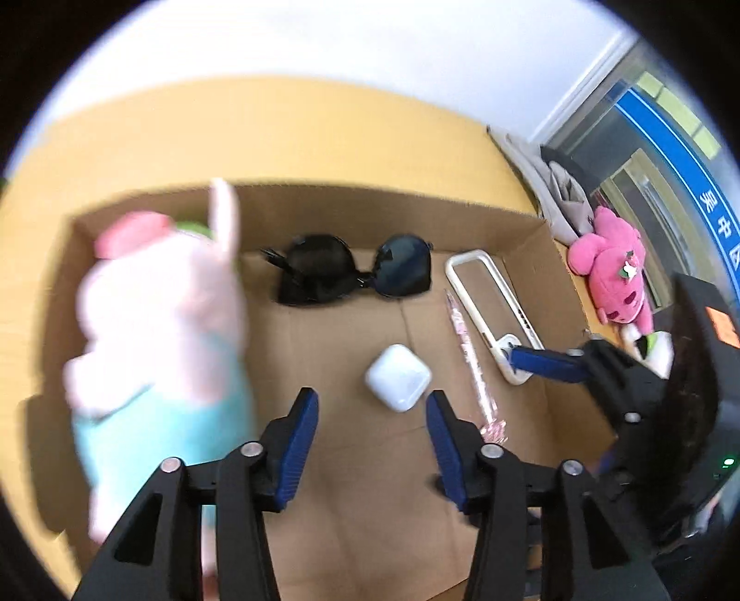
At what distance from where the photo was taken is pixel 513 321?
29.9 cm

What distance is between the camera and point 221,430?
106 millimetres

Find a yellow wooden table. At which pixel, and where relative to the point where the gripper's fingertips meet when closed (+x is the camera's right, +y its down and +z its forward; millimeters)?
[278, 134], offset (-126, -286, 181)

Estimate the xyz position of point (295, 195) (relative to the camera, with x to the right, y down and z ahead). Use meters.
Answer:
(-0.053, -0.087, 0.181)

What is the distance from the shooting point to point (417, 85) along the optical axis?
18.47 inches

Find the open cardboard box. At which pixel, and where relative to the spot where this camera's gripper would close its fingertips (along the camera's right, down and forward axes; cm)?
(352, 204), offset (-1.4, -12.3, 7.4)

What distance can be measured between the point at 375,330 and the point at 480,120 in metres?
0.695

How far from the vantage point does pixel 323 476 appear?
0.183m

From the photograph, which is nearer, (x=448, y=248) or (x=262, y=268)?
(x=262, y=268)

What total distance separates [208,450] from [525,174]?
0.633 m

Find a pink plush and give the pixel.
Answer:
(613, 273)

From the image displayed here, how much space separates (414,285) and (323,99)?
401 mm

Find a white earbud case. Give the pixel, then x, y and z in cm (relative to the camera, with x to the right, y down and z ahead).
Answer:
(398, 377), at (2.1, 4.4, 21.3)

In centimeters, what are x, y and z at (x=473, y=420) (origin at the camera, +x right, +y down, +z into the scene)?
(9.5, 9.3, 24.0)

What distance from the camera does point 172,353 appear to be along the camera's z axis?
0.310 feet

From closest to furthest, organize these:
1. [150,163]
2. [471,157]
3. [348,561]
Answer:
[348,561] → [150,163] → [471,157]

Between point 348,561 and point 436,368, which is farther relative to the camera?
point 436,368

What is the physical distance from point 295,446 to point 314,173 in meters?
0.309

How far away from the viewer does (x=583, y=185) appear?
22.18 inches

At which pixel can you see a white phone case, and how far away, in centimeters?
(493, 308), 29.4 centimeters

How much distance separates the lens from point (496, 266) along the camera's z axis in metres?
0.328

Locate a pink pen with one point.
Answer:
(472, 365)

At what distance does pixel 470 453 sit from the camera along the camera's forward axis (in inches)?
3.01
